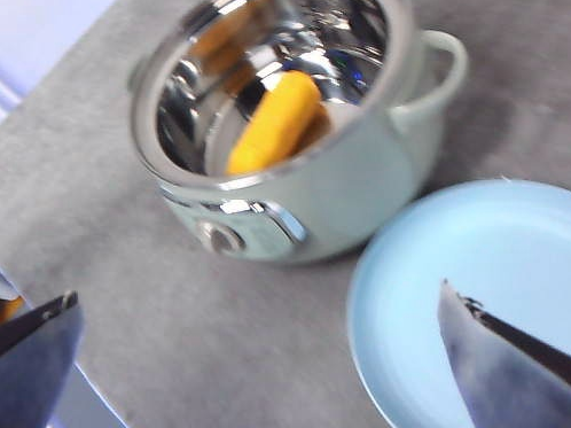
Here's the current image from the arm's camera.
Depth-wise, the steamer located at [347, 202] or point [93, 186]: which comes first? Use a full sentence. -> The steamer located at [347, 202] and point [93, 186] differ in depth, and the closer of them is the steamer located at [347, 202].
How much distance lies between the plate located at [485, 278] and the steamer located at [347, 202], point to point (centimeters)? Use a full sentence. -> The segment joining the plate located at [485, 278] and the steamer located at [347, 202] has a length of 11.3 cm.
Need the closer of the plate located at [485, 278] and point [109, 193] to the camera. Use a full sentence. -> Looking at the plate located at [485, 278] and point [109, 193], the camera sits closer to the plate located at [485, 278].
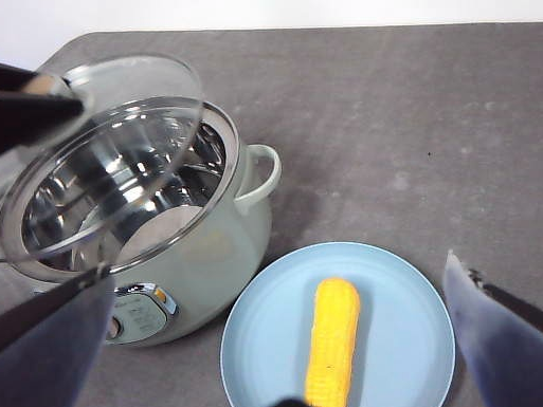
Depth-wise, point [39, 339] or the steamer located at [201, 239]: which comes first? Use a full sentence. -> Point [39, 339] and the steamer located at [201, 239] differ in depth, and the closer of them is point [39, 339].
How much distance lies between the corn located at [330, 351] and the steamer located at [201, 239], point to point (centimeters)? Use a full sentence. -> The segment joining the corn located at [330, 351] and the steamer located at [201, 239] has a length of 13.9 cm.
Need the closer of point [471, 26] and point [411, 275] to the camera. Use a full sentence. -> Looking at point [471, 26] and point [411, 275], the camera sits closer to point [411, 275].
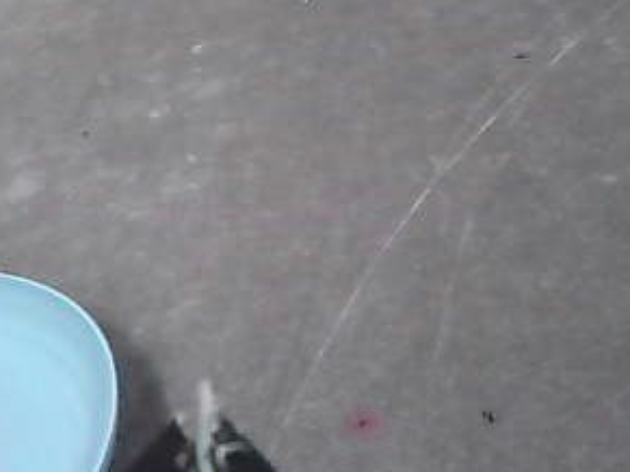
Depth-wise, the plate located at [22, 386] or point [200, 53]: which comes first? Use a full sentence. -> The plate located at [22, 386] and point [200, 53] differ in depth, and the closer of them is the plate located at [22, 386].
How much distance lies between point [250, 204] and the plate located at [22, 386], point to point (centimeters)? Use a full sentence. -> The segment joining point [250, 204] and the plate located at [22, 386] has a length of 13.3 cm.
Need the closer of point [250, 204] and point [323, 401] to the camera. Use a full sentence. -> Looking at point [250, 204] and point [323, 401], the camera sits closer to point [323, 401].
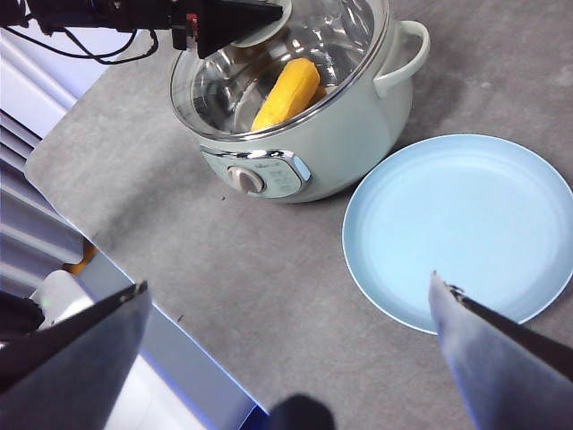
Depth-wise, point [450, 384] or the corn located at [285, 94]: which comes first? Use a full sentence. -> Point [450, 384] and the corn located at [285, 94] differ in depth, and the closer of them is point [450, 384].
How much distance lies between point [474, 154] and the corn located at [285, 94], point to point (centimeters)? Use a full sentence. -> The segment joining point [474, 154] and the corn located at [285, 94] has a length of 20.7 cm.
